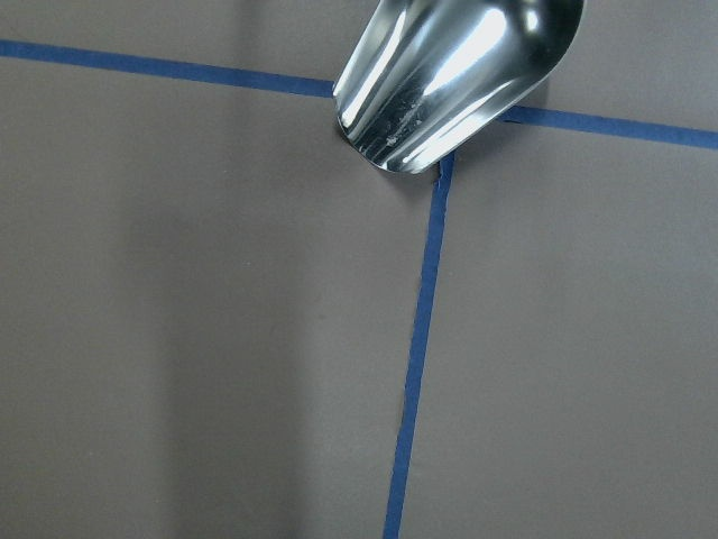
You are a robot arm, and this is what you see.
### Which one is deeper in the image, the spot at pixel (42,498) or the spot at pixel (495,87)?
The spot at pixel (42,498)

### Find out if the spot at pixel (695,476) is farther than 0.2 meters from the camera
Yes

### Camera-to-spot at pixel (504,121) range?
0.314 meters

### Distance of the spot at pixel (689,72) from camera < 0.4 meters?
Yes

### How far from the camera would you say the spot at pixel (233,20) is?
0.311 meters

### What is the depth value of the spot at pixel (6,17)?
0.312 meters

